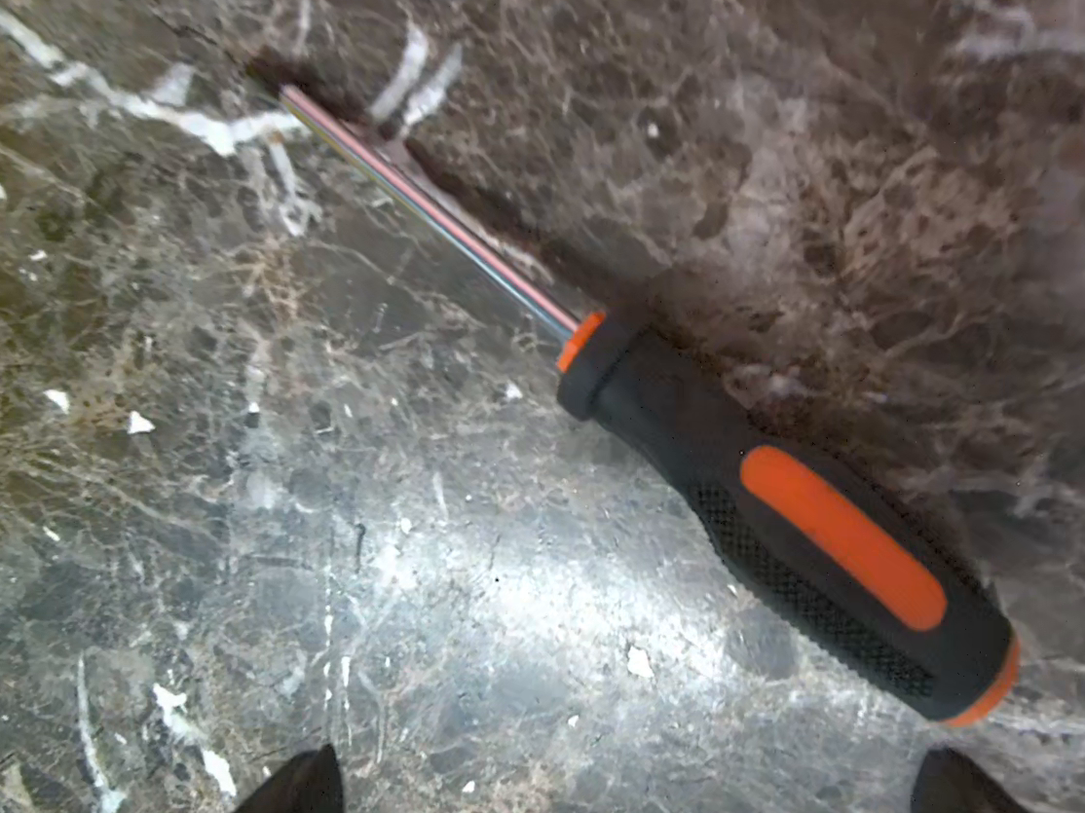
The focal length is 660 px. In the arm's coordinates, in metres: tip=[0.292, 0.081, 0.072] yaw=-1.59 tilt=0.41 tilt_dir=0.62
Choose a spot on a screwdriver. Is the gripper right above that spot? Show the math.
Screwdriver: at (820, 544)
Where the gripper would land: (678, 601)
Error right in the picture ≈ 0.029 m
Error up in the picture ≈ 0.026 m
Picture right, in the arm's axes = (cos(yaw), sin(yaw)) = (cos(-1.59), sin(-1.59)) = (-0.019, -1.000)
Picture up, in the arm's axes = (-sin(yaw), cos(yaw)) = (1.000, -0.019)
Move = error right × picture right + error up × picture up = 0.029 × (-0.019, -1.000) + 0.026 × (1.000, -0.019) = (0.025, -0.029) m
New position = tip + move = (0.292, 0.081) + (0.025, -0.029) = (0.317, 0.052) m
Length of the move = √(0.025² + (-0.029)²) = 0.038 m
Lined up (within 0.02 m)? 0.038 ≥ 0.02, so no
